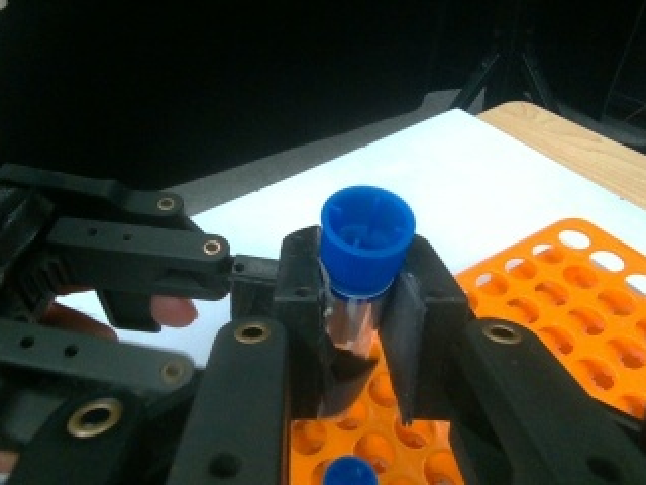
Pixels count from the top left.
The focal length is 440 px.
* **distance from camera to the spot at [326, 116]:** 128.0 cm
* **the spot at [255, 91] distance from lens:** 113.2 cm
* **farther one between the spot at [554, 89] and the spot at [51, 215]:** the spot at [554, 89]
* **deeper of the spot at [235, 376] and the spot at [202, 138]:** the spot at [202, 138]
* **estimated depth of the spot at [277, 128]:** 122.2 cm
